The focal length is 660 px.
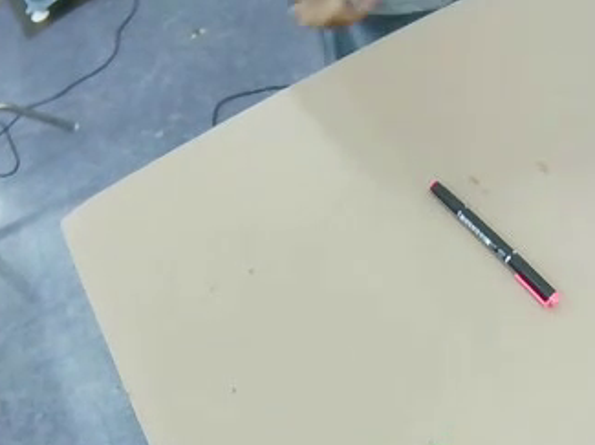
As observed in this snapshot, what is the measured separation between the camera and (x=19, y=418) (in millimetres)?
1439

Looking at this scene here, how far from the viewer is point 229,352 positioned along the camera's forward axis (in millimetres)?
487

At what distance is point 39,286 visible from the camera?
1.594m

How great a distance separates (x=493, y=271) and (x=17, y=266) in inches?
57.05

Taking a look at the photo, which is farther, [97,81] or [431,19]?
[97,81]

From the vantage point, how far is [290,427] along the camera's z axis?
0.454 metres

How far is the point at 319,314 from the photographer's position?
0.490 m

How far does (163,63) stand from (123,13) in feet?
0.954

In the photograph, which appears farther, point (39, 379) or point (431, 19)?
point (39, 379)

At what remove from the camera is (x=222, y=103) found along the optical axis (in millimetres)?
1735

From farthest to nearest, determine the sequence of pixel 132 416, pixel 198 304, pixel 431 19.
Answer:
1. pixel 132 416
2. pixel 431 19
3. pixel 198 304

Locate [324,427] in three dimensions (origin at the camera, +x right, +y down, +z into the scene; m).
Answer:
(0.021, 0.143, 0.450)

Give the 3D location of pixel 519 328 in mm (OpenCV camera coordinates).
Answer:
(162, 73, 460)

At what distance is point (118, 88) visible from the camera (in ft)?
5.998

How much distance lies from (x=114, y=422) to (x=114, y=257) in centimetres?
98.8

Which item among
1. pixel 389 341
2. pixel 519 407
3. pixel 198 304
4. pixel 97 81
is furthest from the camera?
pixel 97 81

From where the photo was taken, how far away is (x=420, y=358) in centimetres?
46.3

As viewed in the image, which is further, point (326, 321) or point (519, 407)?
point (326, 321)

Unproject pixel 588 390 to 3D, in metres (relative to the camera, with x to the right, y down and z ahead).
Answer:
(0.209, 0.112, 0.430)

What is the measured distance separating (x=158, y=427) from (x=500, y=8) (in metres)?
0.484

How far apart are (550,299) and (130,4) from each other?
6.020 feet

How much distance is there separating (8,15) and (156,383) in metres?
2.026

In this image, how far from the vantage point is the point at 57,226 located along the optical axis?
1664mm
